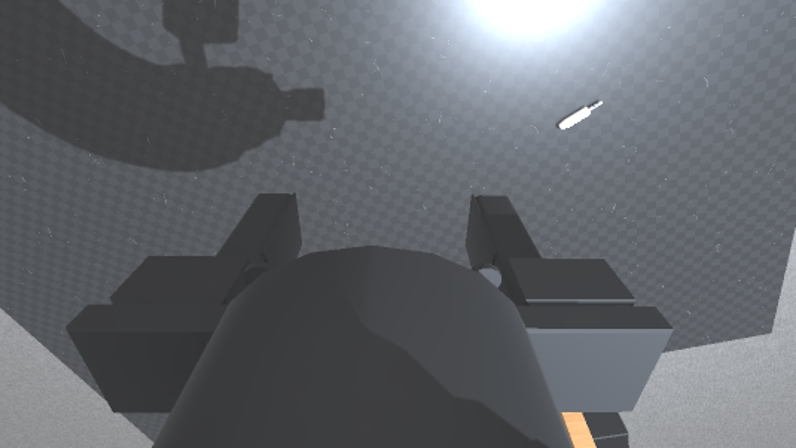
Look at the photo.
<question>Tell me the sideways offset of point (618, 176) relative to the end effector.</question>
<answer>Right 9.3 inches</answer>
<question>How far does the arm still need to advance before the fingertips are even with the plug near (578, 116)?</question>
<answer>9.5 inches</answer>
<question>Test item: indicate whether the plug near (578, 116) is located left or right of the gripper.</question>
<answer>Right</answer>
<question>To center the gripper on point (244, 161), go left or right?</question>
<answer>Left</answer>
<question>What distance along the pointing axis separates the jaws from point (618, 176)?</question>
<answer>9.9 inches</answer>
